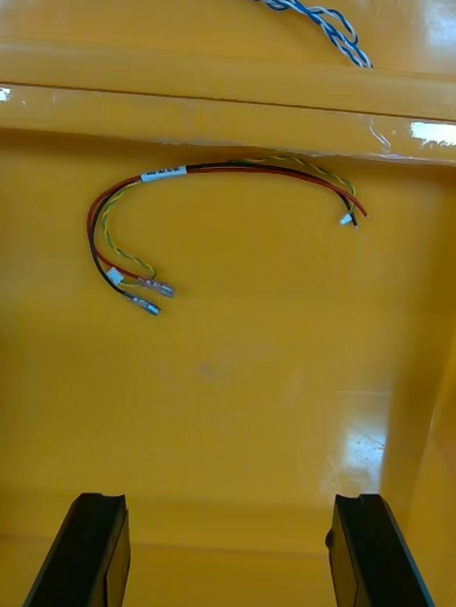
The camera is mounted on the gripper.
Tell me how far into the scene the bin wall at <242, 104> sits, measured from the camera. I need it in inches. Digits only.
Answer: 6.6
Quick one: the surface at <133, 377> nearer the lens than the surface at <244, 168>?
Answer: Nope
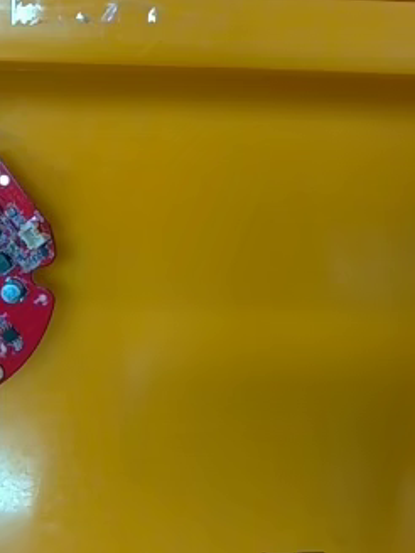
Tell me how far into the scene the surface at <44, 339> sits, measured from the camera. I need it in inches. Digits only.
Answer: 9.1
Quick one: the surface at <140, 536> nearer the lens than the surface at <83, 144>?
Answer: Nope
